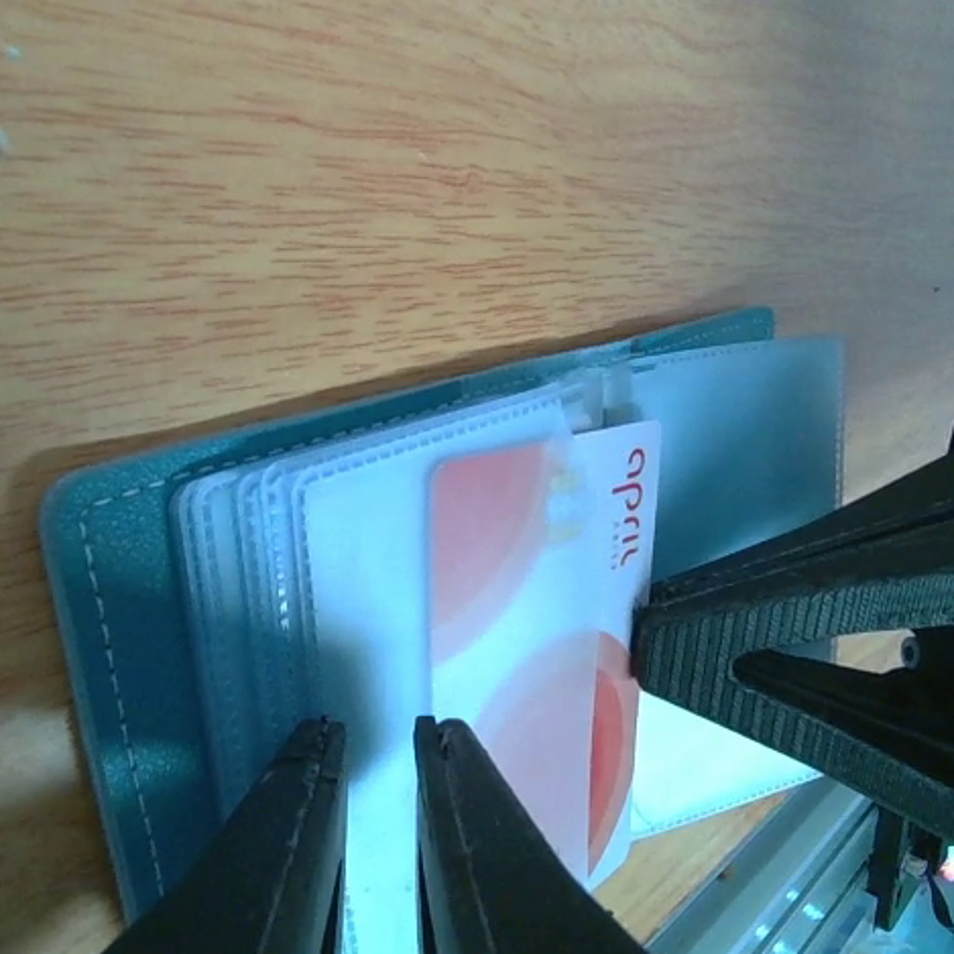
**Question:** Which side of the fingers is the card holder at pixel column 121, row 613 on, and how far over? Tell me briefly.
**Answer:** Looks like 1 inch to the left.

